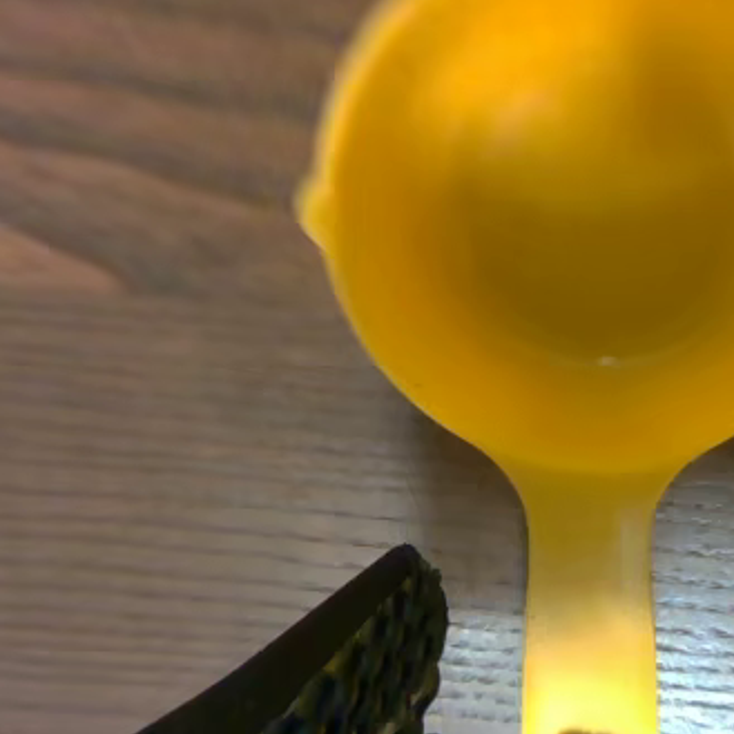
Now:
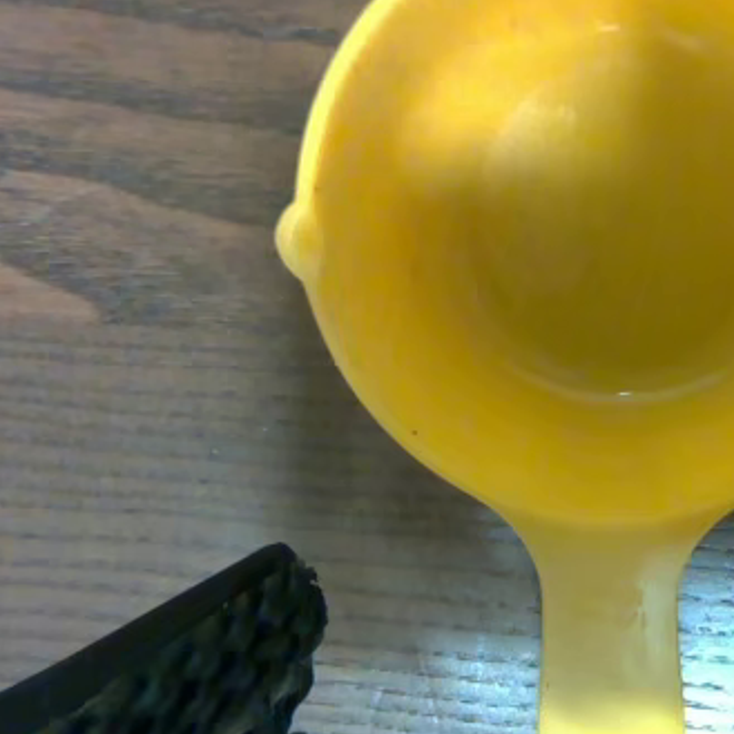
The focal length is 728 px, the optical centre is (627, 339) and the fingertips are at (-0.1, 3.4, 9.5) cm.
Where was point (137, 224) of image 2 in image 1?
[156, 203]
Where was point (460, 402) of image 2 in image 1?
[456, 363]
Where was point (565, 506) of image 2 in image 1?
[551, 454]
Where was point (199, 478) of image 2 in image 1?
[211, 438]
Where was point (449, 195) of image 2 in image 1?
[448, 175]
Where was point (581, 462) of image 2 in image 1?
[564, 418]
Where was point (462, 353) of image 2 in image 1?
[458, 321]
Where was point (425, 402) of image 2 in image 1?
[426, 360]
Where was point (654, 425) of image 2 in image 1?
[632, 385]
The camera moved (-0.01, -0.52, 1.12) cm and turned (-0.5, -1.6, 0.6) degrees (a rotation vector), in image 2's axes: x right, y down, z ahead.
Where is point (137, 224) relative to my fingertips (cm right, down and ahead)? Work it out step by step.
In image 1: (156, 203)
Lens distortion: small
Without the rotation = (156, 203) rotated by (0.5, 1.6, -0.6) degrees = (182, 204)
Shift in x = 182 − 137 = 45 px
Pixels from centre = 182 − 627 = -445 px
Depth = (focal length × move right − pixels from centre × move ahead) ÷ shift = (728 × (-0.01) − (-445) × 1.12) ÷ 45 = (-7.28 − (-498.4)) ÷ 45 = 491.12 ÷ 45 = 10.9 cm
Right of the camera = (x − centre x) × depth ÷ focal length = (137 − 627) × 10.9 ÷ 728 = -7.3 cm
Down from the camera = (y − centre y) × depth ÷ focal length = (224 − 339) × 10.9 ÷ 728 = -1.7 cm
From the fingertips = (right, down, depth) − fingertips = (-7.3, -1.7, 10.9) − (-0.1, 3.4, 9.5) = (-7.2, -5.1, 1.4) cm
If I closed now, would that point be between the fingertips? no
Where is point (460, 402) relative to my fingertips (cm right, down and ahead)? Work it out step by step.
In image 1: (456, 363)
Lens distortion: small
Without the rotation = (456, 363) rotated by (0.5, 1.6, -0.6) degrees = (478, 358)
Shift in y = 358 − 402 = -44 px
Pixels from centre = 358 − 339 = 19 px
Depth = (focal length × move down − pixels from centre × move ahead) ÷ shift = (728 × (-0.52) − 19 × 1.12) ÷ (-44) = (-378.56 − 21.28) ÷ (-44) = -399.84 ÷ (-44) = 9.1 cm
Right of the camera = (x − centre x) × depth ÷ focal length = (460 − 627) × 9.1 ÷ 728 = -2.1 cm
Down from the camera = (y − centre y) × depth ÷ focal length = (402 − 339) × 9.1 ÷ 728 = 0.8 cm
From the fingertips = (right, down, depth) − fingertips = (-2.1, 0.8, 9.1) − (-0.1, 3.4, 9.5) = (-2.0, -2.6, -0.4) cm
If I closed now, would that point be between the fingertips? no
